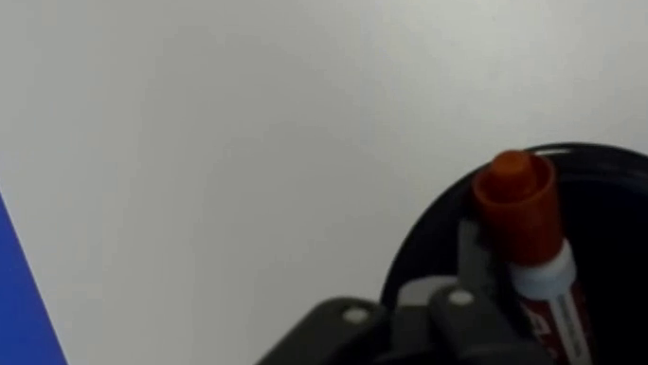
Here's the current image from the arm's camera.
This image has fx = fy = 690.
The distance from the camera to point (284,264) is 26.4 cm.
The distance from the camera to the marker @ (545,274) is 16.6 cm.
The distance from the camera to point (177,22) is 28.6 cm.
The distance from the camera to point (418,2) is 27.8 cm.
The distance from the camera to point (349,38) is 27.8 cm.
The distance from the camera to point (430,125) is 26.8 cm.
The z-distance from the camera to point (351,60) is 27.6 cm.
